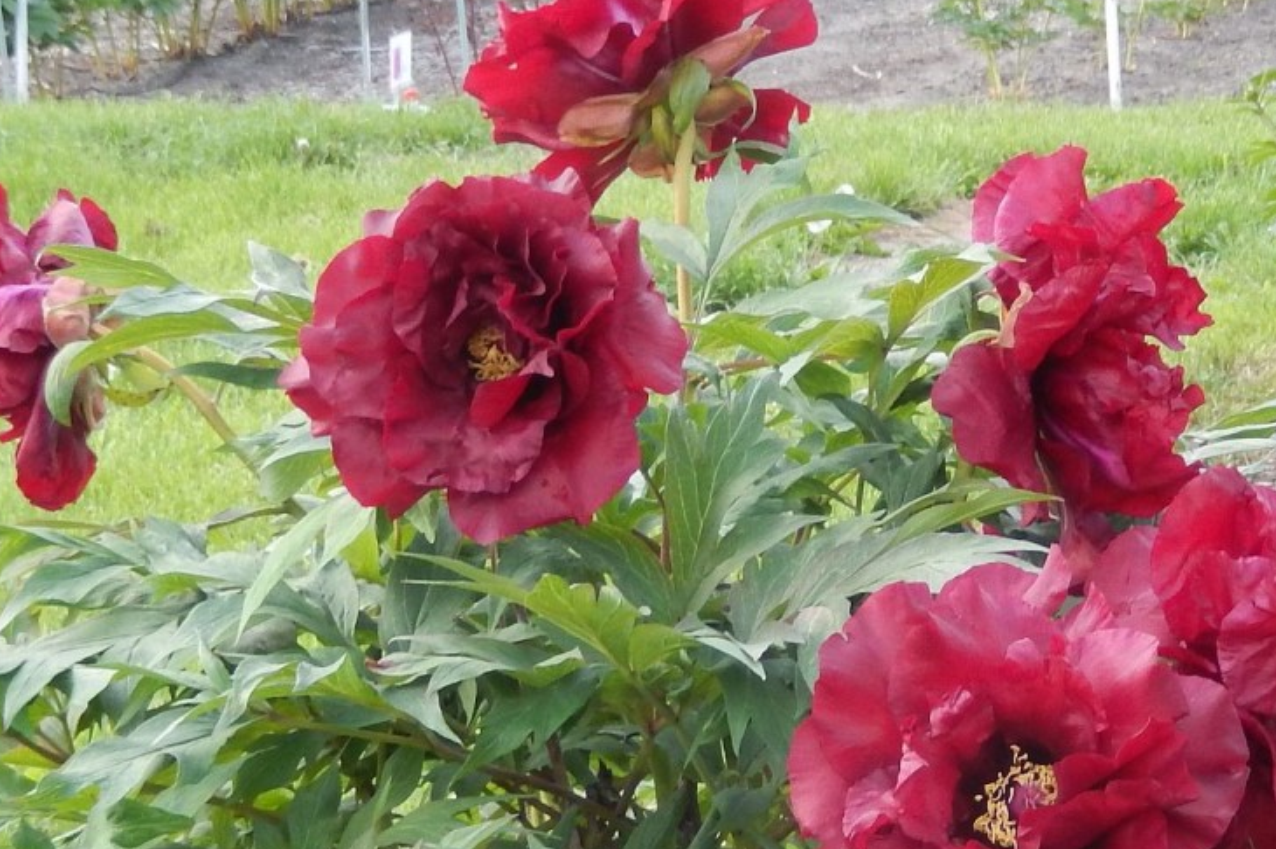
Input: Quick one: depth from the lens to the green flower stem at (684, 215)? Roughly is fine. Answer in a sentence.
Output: The camera is separated from the green flower stem at (684, 215) by 123 centimeters.
